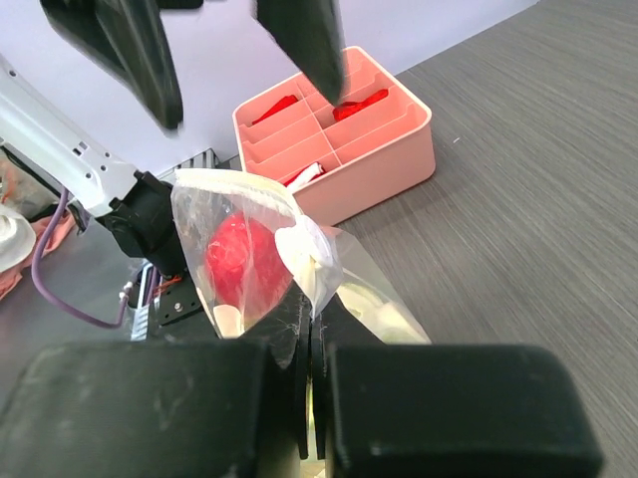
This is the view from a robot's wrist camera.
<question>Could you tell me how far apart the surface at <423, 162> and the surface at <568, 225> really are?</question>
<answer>16.8 centimetres</answer>
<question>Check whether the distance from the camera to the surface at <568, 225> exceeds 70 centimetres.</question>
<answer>no</answer>
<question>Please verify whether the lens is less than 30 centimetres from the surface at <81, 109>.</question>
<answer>no</answer>
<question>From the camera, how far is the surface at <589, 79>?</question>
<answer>49.2 centimetres</answer>
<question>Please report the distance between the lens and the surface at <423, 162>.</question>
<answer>46.5 centimetres</answer>
